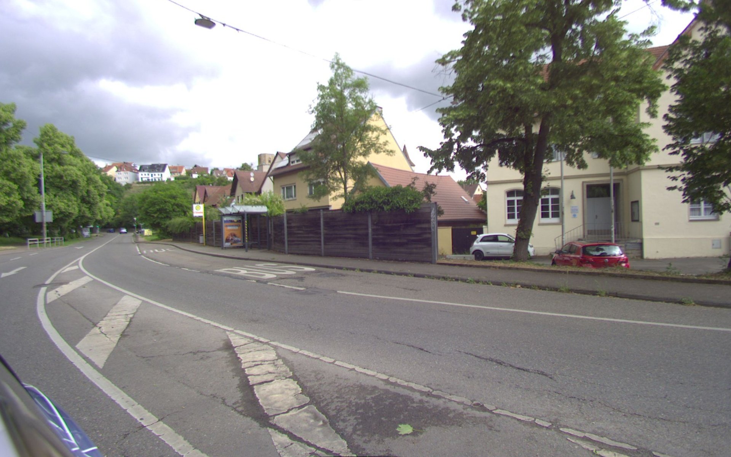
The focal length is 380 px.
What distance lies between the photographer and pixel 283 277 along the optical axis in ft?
39.8

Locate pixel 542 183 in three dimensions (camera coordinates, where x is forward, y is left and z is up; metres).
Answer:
(12.94, -6.23, 1.45)

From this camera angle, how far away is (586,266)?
444 inches

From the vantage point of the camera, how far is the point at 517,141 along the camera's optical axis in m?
15.0

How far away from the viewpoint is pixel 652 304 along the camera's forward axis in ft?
22.2

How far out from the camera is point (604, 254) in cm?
1312

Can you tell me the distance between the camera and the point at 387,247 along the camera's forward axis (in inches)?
571

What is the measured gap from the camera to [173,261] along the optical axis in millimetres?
20478

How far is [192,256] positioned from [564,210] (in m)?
22.8

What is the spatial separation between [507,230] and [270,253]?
14.7 m

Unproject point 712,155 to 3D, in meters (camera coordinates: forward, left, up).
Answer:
(9.44, -8.77, 1.72)

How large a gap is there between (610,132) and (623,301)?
8189 mm

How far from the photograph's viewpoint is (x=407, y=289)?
9.28 meters

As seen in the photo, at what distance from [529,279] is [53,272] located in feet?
56.5

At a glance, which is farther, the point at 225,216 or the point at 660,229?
the point at 225,216

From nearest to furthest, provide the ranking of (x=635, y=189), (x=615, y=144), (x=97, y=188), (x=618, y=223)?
1. (x=615, y=144)
2. (x=635, y=189)
3. (x=618, y=223)
4. (x=97, y=188)

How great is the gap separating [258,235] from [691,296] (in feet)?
70.8

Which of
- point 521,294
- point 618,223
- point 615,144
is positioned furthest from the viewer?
point 618,223

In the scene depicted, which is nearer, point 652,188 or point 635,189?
point 652,188

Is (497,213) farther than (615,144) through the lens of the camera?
Yes

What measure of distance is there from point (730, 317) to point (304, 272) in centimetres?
1069

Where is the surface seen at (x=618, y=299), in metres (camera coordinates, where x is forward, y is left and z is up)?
(7.35, -5.01, -1.37)

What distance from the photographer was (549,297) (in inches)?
302
